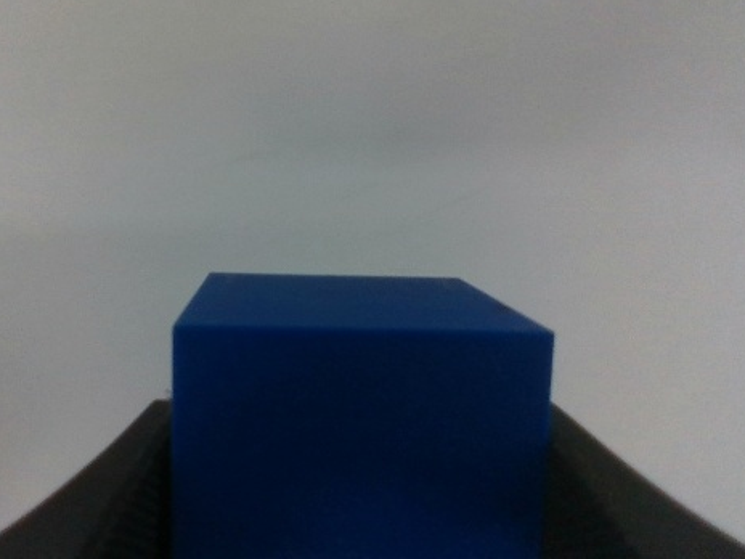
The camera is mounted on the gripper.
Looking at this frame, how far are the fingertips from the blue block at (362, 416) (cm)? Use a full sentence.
Measured at the fingertips, my distance to the blue block at (362, 416) is 0.9 cm.
